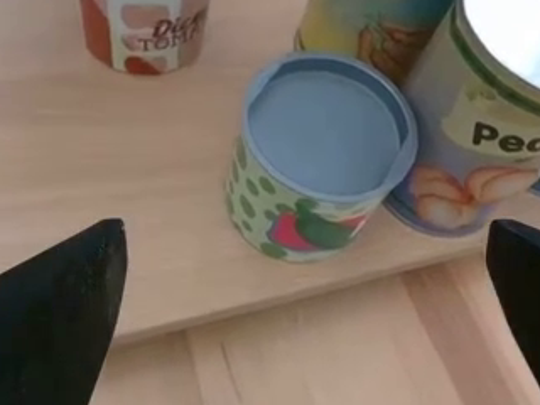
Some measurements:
- Would the fingertips end up short of the green-dotted can at pixel column 326, row 144 if the gripper moved forward exactly 10 centimeters? Format: JSON
- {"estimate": false}
- Would moving the gripper left take it toward the green-dotted can at pixel column 326, row 144? Format: JSON
- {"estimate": false}
